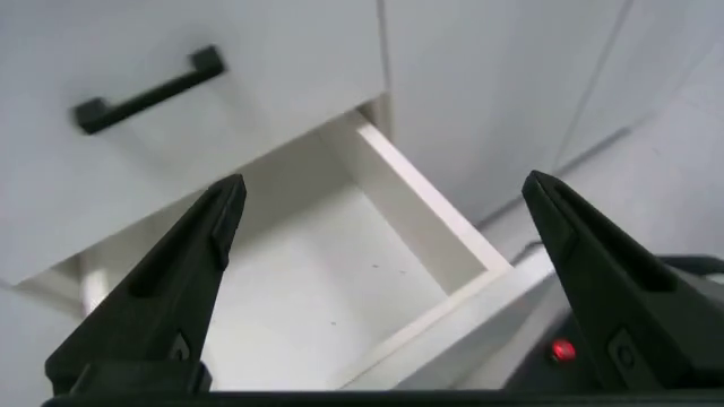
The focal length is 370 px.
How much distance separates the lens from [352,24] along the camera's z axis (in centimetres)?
31.2

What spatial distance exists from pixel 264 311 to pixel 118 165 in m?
0.245

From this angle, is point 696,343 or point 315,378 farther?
point 315,378

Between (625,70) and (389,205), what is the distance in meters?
0.521

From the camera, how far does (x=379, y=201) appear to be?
48.2 cm

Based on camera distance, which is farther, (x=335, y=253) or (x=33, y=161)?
(x=335, y=253)

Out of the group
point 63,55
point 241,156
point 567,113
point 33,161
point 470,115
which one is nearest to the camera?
point 63,55

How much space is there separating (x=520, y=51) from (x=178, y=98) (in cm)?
39.1

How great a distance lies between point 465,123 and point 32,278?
0.479 m

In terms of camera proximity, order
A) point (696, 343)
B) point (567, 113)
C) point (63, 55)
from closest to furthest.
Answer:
point (696, 343) < point (63, 55) < point (567, 113)

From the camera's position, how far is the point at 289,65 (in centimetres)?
30.6

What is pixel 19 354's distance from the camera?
0.349 m

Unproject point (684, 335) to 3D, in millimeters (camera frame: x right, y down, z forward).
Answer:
(63, 24, 71)

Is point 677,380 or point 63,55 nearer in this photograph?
point 677,380

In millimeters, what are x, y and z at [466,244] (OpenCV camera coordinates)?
(94, 30, 328)

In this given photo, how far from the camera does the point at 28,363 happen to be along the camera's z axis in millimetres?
362

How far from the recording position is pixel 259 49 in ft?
0.935

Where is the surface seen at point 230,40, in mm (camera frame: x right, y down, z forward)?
(-94, -125, 270)

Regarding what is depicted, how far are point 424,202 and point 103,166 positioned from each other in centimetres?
26.9

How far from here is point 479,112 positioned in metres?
0.488

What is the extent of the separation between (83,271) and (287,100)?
0.255 metres

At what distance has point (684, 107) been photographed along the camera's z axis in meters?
0.995

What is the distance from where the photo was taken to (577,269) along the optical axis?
0.103 meters
